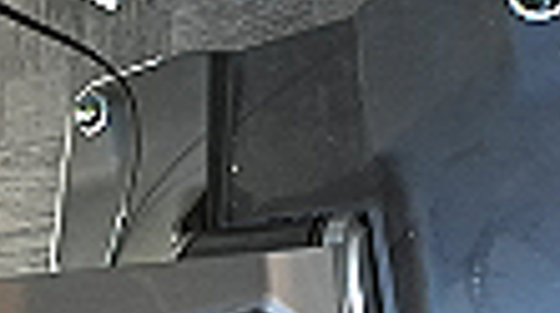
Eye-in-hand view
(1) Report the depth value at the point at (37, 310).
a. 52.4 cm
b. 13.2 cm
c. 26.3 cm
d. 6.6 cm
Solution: b
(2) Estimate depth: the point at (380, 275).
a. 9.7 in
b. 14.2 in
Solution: b
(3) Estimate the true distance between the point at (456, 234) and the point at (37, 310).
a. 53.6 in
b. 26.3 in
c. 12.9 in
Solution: c
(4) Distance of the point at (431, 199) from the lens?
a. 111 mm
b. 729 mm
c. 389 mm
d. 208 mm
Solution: c
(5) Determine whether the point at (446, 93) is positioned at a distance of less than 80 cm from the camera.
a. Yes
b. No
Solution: a
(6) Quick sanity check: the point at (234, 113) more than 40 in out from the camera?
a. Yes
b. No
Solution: b
